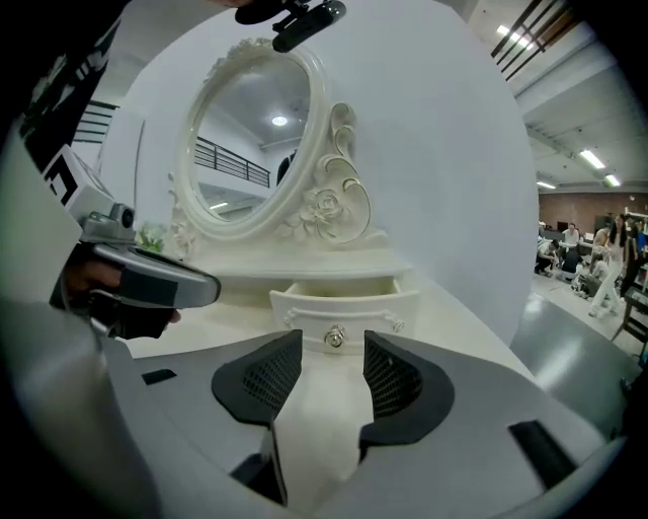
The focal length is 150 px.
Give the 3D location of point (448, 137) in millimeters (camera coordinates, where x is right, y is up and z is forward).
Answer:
(268, 269, 235)

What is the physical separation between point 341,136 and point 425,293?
35.3cm

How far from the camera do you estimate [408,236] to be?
0.300 m

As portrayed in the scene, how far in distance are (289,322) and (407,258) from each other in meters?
0.270

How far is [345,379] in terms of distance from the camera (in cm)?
13.2

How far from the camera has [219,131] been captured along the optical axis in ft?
6.253

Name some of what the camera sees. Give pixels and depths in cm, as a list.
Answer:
- drawer (344, 302): 14.7 cm

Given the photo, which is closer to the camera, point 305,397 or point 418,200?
point 305,397

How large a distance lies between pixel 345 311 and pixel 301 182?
253 millimetres

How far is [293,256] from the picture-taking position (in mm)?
305

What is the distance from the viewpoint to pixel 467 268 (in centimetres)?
29.3

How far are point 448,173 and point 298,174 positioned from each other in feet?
1.048

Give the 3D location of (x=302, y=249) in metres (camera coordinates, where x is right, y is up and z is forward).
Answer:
(-0.055, 0.017, 0.327)

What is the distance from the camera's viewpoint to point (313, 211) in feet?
0.987

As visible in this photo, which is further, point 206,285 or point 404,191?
point 404,191

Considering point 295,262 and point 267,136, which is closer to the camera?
point 295,262

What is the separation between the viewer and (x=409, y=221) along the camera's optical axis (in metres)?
0.293

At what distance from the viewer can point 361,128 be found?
0.851ft
